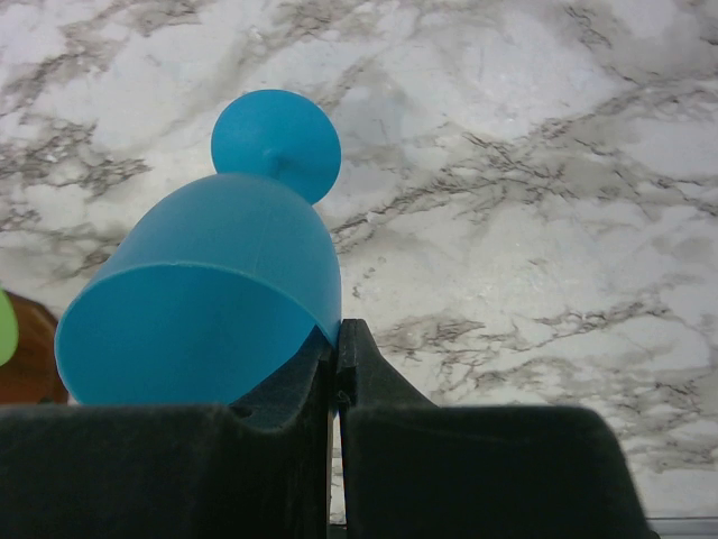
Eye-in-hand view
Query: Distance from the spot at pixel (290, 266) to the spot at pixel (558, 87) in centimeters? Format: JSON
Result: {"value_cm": 27.3}
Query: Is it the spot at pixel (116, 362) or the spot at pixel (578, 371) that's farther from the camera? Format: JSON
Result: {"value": "spot at pixel (578, 371)"}
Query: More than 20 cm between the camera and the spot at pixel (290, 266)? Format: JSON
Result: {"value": false}
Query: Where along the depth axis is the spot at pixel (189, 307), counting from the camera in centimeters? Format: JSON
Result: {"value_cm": 18.0}
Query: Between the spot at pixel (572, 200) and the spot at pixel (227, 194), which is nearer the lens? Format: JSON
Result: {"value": "spot at pixel (227, 194)"}
